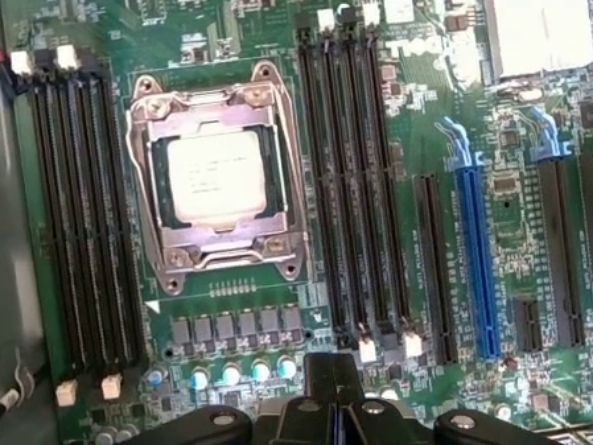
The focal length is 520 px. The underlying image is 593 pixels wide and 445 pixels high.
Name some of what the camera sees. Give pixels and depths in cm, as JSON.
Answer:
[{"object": "finned silver heatsink", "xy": [538, 25], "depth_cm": 24.0}, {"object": "silvery retention bracket", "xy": [151, 152], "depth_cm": 23.9}, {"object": "green motherboard", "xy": [501, 338], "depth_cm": 25.1}, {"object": "cpu", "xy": [217, 176], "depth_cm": 23.7}]

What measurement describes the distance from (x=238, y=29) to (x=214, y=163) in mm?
65

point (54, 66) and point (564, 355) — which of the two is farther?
point (564, 355)

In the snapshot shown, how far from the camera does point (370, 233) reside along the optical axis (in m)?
0.24

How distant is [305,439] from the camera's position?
0.09m

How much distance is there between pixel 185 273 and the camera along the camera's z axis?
0.24 m

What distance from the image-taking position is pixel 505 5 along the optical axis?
0.24 metres

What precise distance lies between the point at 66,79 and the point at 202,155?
71mm

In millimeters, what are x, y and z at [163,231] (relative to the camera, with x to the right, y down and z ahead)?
(-61, 4, 237)

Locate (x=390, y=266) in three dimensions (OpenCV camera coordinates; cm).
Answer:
(4.4, 2.0, 24.6)

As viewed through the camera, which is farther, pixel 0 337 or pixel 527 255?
pixel 527 255

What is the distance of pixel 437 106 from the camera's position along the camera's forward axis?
24.9 centimetres

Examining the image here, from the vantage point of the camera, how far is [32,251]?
243mm

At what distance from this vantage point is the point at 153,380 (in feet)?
0.80

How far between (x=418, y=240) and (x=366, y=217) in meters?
0.03

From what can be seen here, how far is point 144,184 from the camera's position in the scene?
241mm

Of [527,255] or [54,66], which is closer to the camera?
[54,66]

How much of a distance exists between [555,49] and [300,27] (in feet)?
0.39
